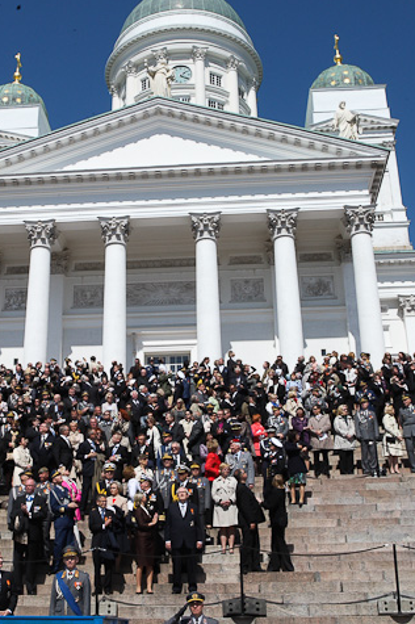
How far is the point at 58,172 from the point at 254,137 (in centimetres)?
755

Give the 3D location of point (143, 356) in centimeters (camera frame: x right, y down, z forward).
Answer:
(-256, 178, 3229)

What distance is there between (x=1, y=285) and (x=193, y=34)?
23859 millimetres

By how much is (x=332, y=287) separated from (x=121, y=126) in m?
10.5

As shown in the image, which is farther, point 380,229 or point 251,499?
point 380,229

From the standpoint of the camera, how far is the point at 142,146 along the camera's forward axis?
102ft

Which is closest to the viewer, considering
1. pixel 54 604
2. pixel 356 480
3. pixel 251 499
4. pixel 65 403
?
pixel 54 604

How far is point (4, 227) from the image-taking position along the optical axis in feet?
100

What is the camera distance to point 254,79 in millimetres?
52074

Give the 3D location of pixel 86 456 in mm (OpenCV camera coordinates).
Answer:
(-2208, 2619, 14599)

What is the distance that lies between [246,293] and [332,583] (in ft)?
71.5

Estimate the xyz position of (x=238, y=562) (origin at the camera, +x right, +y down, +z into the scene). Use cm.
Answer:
(46, 376, 1220)

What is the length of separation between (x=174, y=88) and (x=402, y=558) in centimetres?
3856

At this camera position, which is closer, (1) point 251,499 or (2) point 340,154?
(1) point 251,499

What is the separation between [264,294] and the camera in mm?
32503

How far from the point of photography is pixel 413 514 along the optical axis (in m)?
14.0

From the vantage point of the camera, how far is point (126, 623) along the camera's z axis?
8.38 meters

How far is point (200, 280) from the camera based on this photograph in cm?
2906

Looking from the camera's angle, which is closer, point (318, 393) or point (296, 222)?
point (318, 393)

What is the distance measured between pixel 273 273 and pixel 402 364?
12041 millimetres

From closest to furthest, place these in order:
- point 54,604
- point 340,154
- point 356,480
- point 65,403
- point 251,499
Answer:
point 54,604 → point 251,499 → point 356,480 → point 65,403 → point 340,154

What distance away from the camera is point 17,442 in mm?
15993

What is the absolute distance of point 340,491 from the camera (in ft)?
48.9
